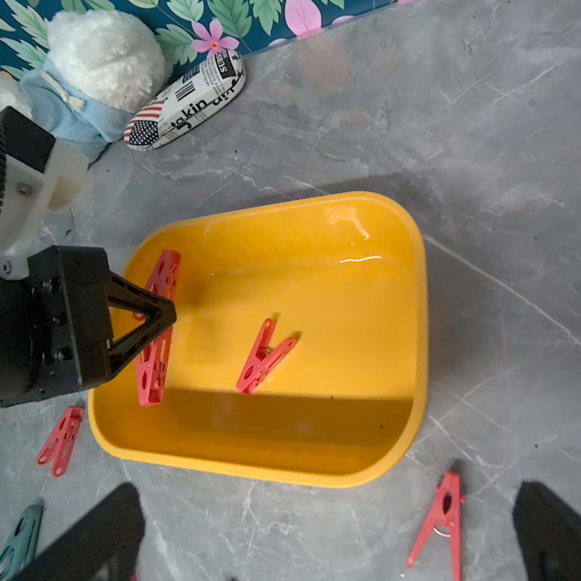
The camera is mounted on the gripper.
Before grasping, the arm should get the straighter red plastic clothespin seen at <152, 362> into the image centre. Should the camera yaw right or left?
left

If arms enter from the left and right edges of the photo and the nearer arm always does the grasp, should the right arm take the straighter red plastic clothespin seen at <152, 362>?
no

